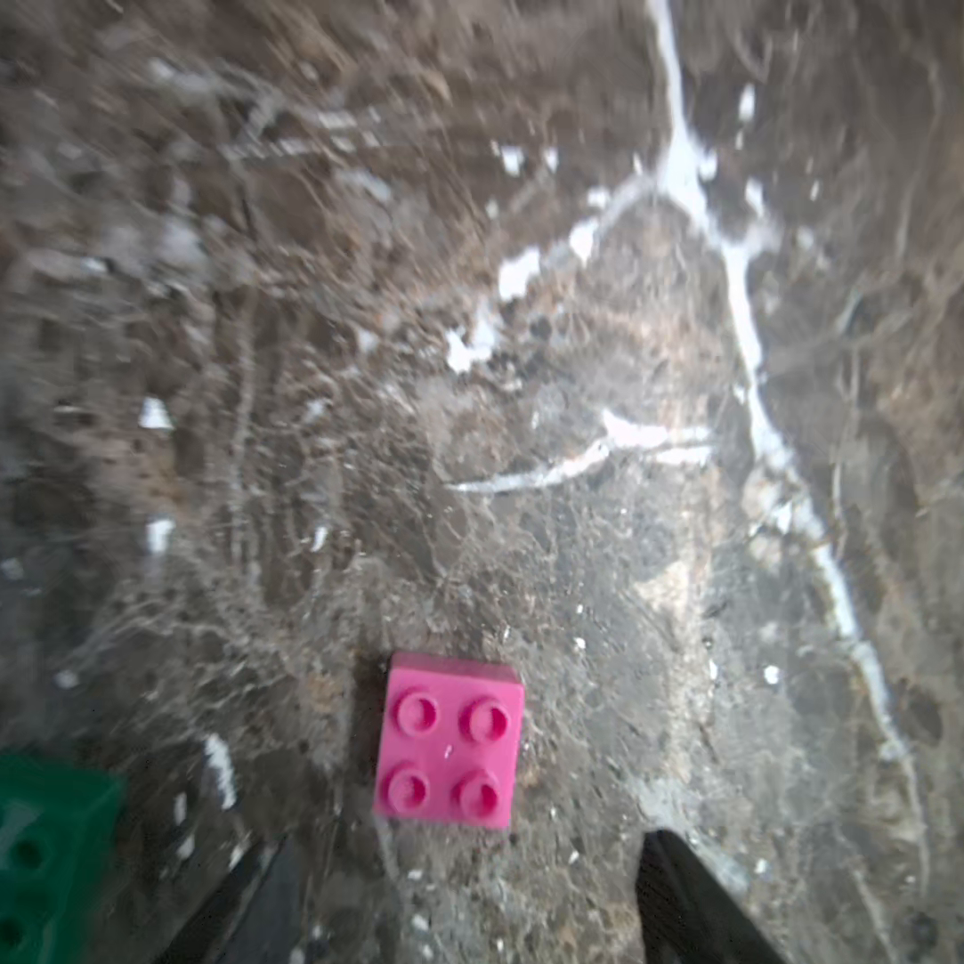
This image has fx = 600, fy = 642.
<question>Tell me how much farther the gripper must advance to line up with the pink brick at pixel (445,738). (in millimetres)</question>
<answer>39 mm</answer>
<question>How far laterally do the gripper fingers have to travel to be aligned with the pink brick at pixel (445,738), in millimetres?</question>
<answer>left 3 mm</answer>
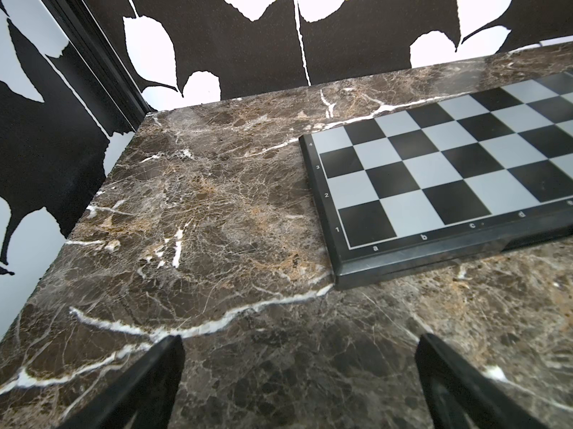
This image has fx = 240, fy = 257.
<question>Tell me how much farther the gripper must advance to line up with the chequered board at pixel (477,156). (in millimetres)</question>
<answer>121 mm</answer>
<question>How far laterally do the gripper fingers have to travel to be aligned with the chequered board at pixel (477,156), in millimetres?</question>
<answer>right 142 mm</answer>
